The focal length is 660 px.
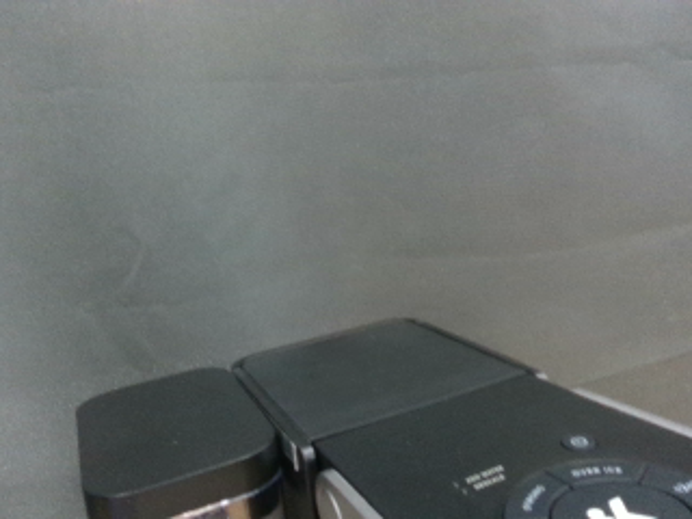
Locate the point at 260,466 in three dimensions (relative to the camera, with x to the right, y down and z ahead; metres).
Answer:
(-0.038, 0.082, 0.264)

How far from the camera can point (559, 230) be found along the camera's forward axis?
53.7 cm

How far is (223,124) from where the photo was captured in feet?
1.47

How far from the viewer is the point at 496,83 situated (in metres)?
0.50

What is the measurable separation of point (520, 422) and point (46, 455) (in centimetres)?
34.0

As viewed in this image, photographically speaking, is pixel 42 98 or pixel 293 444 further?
pixel 42 98

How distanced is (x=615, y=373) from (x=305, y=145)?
337 millimetres

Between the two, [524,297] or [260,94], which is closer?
[260,94]

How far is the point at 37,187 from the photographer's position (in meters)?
0.42

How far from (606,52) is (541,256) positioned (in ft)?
0.54

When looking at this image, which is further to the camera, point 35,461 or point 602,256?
point 602,256

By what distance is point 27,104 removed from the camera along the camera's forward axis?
0.41m

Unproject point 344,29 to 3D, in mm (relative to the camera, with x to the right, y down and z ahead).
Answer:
(-8, -159, 460)

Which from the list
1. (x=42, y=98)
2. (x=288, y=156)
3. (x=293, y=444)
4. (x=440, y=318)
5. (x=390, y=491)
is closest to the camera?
(x=390, y=491)

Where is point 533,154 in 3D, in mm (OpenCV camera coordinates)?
(138, -81, 519)

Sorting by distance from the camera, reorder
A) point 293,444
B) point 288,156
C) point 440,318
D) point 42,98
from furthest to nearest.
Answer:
point 440,318 > point 288,156 > point 42,98 > point 293,444

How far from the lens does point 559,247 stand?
0.54 metres

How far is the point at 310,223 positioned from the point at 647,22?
12.30 inches

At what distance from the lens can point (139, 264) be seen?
0.45 meters

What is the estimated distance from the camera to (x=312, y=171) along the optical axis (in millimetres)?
477

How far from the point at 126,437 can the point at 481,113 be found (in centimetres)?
34.3

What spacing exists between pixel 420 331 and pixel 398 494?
0.556 ft

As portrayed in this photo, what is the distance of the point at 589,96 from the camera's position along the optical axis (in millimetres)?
524
